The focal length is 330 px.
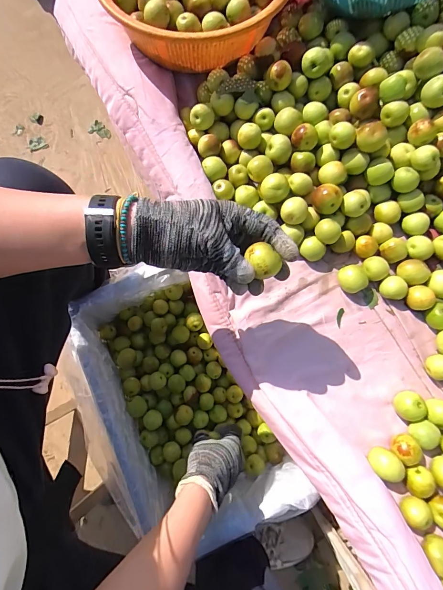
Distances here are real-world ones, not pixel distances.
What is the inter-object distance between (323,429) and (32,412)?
0.32 metres

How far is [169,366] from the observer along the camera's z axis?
63.6 centimetres

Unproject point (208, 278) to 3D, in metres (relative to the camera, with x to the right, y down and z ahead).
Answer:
(-0.018, -0.023, 0.430)

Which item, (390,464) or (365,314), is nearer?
(390,464)

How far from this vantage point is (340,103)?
1.479 feet

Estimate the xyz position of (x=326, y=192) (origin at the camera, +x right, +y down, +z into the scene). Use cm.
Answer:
(13.1, -13.0, 41.1)

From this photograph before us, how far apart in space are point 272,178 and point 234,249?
181 millimetres

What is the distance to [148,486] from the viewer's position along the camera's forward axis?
538 millimetres

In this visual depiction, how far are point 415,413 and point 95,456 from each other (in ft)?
1.86

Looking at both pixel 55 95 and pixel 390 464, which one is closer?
pixel 390 464

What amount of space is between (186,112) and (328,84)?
0.665 ft

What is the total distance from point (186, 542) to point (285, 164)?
45.8 centimetres

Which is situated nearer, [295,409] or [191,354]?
[295,409]

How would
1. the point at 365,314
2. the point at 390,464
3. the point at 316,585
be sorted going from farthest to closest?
the point at 316,585
the point at 365,314
the point at 390,464

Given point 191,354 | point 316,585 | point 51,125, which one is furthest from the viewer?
point 51,125

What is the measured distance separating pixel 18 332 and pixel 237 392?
1.283 ft

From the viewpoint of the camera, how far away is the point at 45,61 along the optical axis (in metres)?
0.91

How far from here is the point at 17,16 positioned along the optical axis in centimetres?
93.1

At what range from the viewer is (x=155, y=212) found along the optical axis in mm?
262

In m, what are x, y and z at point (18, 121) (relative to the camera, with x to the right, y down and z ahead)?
(-0.568, -0.485, 0.857)

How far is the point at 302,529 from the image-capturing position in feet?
2.25

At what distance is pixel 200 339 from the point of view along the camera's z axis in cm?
64.3

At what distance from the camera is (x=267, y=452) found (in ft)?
2.06
